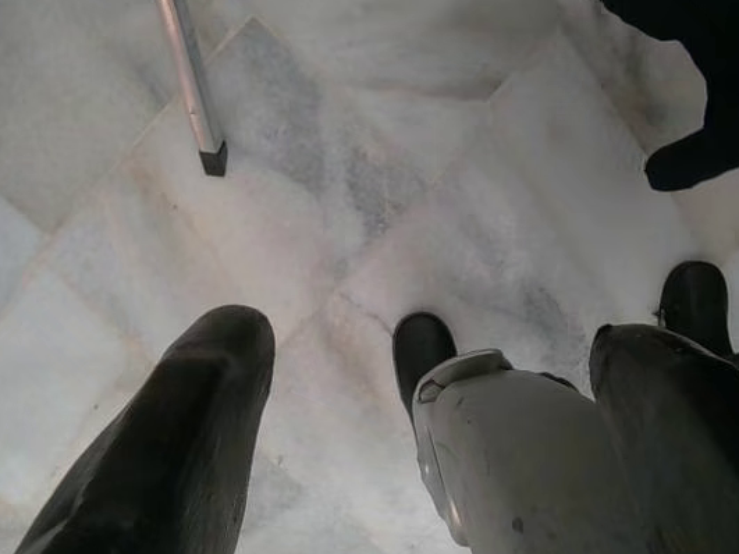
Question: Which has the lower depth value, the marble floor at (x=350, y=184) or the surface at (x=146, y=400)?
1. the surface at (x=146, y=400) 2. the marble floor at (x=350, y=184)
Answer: 1.

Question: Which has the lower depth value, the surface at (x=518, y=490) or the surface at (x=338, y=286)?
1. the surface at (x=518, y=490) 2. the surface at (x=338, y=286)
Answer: 1.

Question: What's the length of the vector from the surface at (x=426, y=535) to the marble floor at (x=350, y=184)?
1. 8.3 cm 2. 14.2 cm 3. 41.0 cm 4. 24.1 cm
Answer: 3.

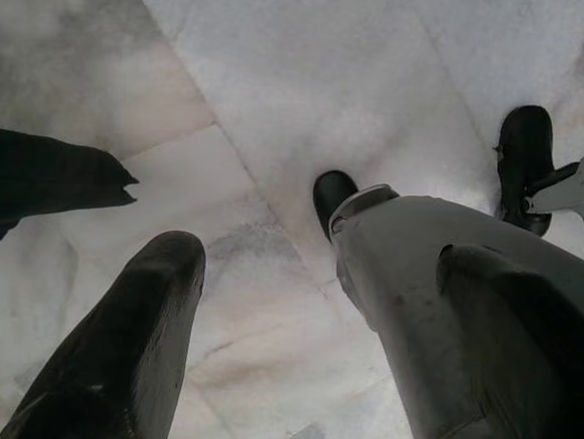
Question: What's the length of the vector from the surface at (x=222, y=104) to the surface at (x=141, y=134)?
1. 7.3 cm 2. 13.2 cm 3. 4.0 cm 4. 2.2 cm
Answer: 2.

